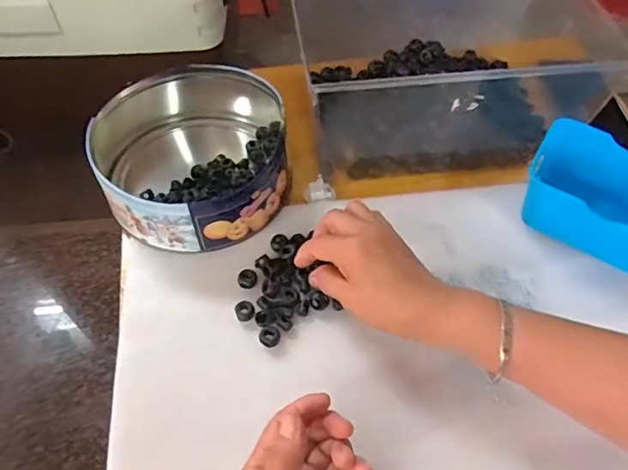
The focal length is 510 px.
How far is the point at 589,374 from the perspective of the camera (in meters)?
0.319

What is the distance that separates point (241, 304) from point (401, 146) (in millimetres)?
242

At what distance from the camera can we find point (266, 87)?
522mm

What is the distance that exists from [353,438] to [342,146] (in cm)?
29.6

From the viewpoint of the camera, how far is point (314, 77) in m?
0.610

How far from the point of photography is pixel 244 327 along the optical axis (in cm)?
44.3

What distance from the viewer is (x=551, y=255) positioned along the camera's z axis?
0.481 meters

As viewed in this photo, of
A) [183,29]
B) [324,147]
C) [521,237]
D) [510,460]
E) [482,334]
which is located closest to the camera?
[482,334]

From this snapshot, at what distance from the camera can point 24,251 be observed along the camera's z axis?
3.502 ft

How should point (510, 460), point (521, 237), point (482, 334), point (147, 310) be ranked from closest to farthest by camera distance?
1. point (482, 334)
2. point (510, 460)
3. point (147, 310)
4. point (521, 237)

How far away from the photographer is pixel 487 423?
399mm

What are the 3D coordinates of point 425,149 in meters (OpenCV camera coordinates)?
(0.119, -0.091, 0.542)

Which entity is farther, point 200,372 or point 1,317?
point 1,317

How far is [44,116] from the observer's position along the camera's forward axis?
1076 millimetres

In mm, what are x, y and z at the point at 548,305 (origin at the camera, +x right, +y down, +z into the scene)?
(209, 63, 456)

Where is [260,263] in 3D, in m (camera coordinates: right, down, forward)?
(-0.050, 0.027, 0.475)

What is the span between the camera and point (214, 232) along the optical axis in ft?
1.537

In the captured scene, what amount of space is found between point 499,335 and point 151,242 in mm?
317

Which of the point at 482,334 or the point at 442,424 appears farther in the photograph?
the point at 442,424

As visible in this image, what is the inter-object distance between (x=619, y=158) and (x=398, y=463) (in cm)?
35.2

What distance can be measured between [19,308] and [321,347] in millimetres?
816

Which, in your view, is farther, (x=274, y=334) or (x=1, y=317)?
(x=1, y=317)

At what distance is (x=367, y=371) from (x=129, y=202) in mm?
251
